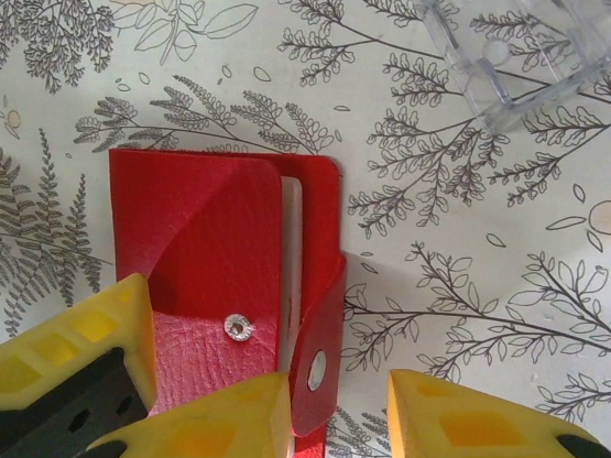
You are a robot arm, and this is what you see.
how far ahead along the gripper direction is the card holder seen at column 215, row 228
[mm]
54 millimetres forward.
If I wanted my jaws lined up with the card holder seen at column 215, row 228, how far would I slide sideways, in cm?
4 centimetres to the left to line up with the card holder seen at column 215, row 228.
